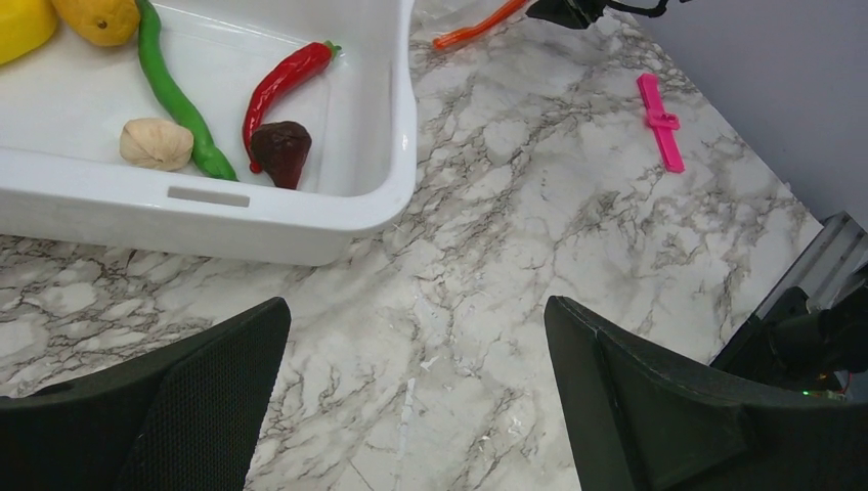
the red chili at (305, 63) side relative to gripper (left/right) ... left
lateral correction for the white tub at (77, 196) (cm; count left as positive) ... 16
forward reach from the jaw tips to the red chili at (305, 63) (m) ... 0.33
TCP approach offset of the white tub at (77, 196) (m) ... 0.07
